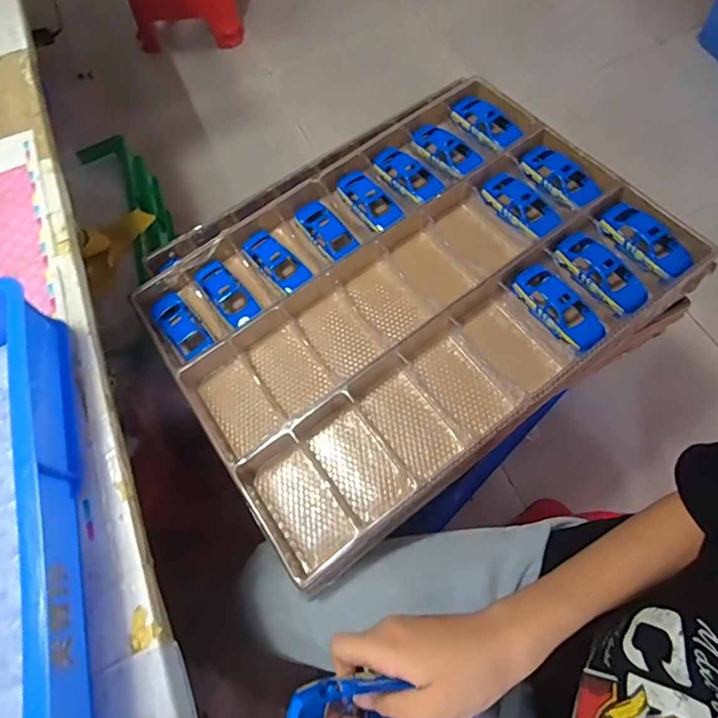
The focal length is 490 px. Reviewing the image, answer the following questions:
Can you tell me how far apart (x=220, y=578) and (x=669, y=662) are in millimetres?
718

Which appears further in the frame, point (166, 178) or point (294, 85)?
point (294, 85)

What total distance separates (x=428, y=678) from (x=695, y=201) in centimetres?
203.9

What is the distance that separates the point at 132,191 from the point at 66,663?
3.107ft

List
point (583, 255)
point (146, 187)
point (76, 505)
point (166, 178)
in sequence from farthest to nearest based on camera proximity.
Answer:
point (166, 178)
point (146, 187)
point (583, 255)
point (76, 505)

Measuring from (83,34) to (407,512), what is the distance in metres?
2.381

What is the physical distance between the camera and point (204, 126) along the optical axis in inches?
63.36

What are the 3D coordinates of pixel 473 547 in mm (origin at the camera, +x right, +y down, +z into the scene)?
(126, 206, 551)

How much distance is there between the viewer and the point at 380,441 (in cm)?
60.5

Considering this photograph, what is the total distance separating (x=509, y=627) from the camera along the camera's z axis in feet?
1.076

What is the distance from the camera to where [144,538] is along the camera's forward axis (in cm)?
41.9

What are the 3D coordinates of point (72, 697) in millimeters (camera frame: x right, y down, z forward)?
(-187, 220, 335)

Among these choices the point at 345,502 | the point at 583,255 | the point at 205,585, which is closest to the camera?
the point at 345,502

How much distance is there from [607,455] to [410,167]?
2.626 ft

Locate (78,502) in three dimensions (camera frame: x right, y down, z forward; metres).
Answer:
(-0.234, 0.118, 0.417)

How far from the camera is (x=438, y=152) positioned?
0.733 meters

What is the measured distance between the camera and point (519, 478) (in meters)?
1.116

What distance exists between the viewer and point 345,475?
602 mm

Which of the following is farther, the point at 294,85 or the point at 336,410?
the point at 294,85

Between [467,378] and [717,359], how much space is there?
35.18 inches

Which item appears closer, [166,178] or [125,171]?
[125,171]

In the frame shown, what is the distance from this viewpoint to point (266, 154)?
152.2 cm

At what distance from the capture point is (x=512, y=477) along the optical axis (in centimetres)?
111.7
